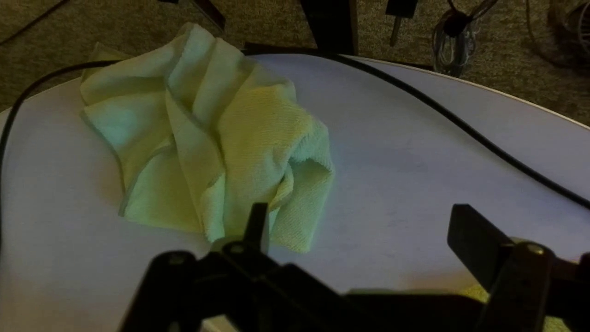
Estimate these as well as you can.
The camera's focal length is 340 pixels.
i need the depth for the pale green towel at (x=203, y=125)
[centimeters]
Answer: Estimated at 32.7 centimeters.
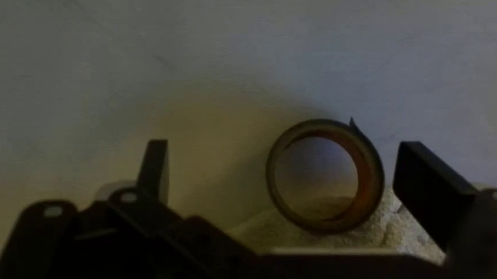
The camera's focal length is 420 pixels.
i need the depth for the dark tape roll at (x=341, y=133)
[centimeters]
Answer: Estimated at 19.4 centimeters.
